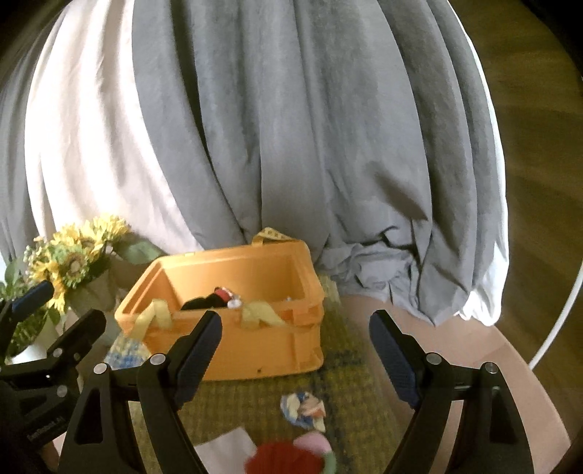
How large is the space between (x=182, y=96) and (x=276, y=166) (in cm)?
21.9

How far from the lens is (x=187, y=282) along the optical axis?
40.5 cm

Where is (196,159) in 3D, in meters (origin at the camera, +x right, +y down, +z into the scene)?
(-0.173, -0.159, 0.345)

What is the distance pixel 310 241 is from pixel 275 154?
18.7 centimetres

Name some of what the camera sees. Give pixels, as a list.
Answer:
- pale round tabletop [521, 388]
- white cloth [226, 452]

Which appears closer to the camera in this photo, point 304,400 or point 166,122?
point 304,400

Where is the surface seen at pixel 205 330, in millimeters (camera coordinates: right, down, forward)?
(-40, 36, 91)

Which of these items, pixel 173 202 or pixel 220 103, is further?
pixel 173 202

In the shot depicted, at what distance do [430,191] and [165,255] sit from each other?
54.9 cm

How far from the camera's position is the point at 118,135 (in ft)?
1.08

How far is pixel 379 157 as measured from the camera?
32.9cm

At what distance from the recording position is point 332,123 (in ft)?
1.23

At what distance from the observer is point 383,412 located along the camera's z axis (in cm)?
22.9

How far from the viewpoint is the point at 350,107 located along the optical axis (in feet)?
1.04

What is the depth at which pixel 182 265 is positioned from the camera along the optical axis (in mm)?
391

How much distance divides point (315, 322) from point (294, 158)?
263 mm

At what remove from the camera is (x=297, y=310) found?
25.0 cm

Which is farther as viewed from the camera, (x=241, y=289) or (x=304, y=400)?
(x=241, y=289)
